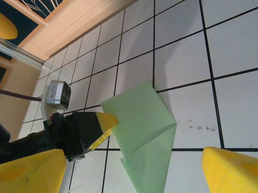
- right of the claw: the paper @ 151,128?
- yes
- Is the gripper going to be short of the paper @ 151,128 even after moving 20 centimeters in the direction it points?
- no
